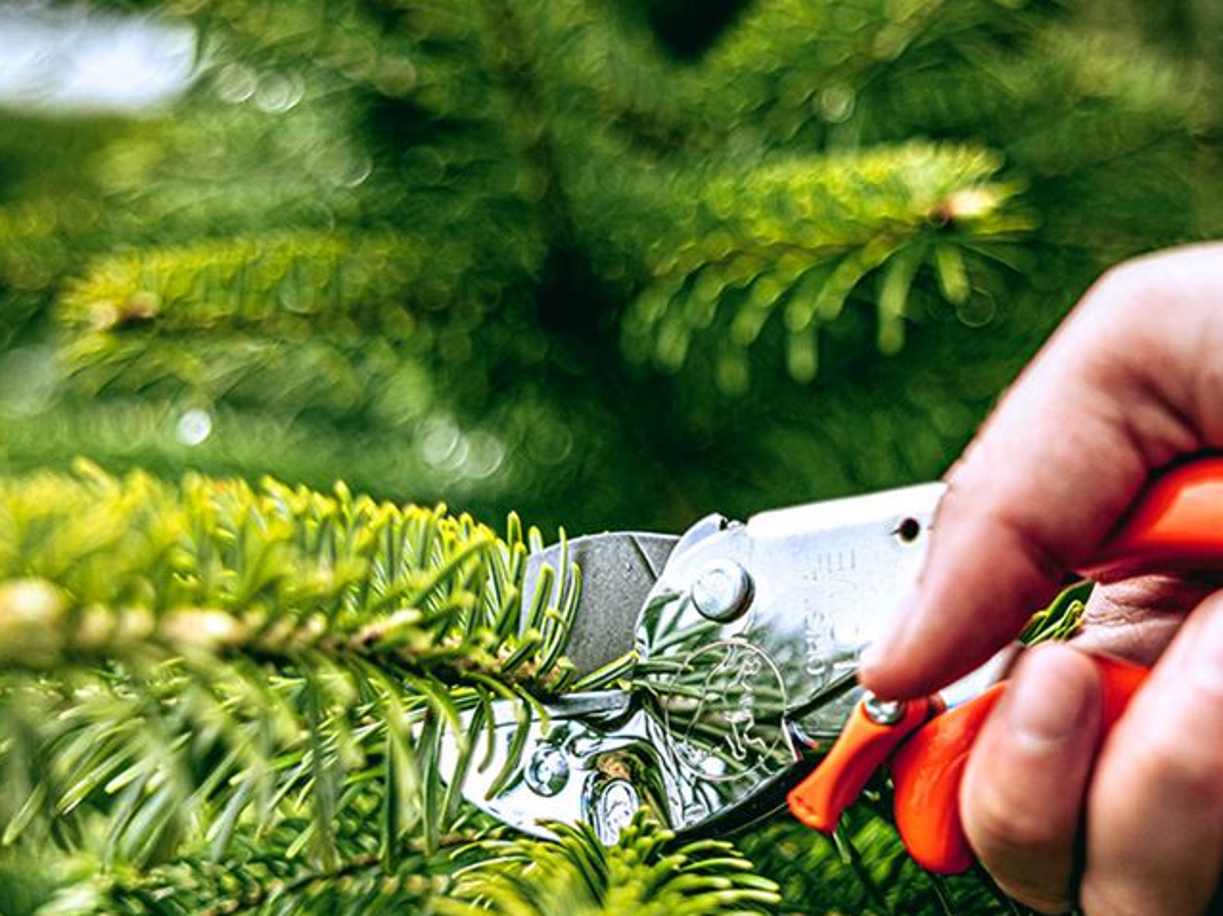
What is the true 3D distance from point (622, 188) to the pruning shears at (838, 583)?
(A) 13.4 cm
(B) 9.5 cm

(A) 13.4 cm

How far apart, point to point, are the metal blade at (606, 591) and point (869, 890)?
(A) 3.2 cm
(B) 6.6 cm
(C) 1.6 cm
(D) 13.7 cm

(B) 6.6 cm

At what distance from the camera does the metal blade at (606, 591) appear?
(A) 14.7 cm
(B) 28.8 cm
(C) 56.5 cm
(D) 110.5 cm

(B) 28.8 cm

Can you tell how far the pruning shears at (838, 583) is from the camera?
(A) 29.2 cm
(B) 6.7 cm
(C) 61.0 cm
(D) 13.9 cm

(A) 29.2 cm

What's the distance to point (930, 612) from the camera position?
(A) 45.1 cm
(B) 27.1 cm

(B) 27.1 cm

Find the distance between point (622, 188) and the camera.
(A) 4.7 cm
(B) 19.0 cm
(C) 38.0 cm
(D) 9.5 cm

(C) 38.0 cm

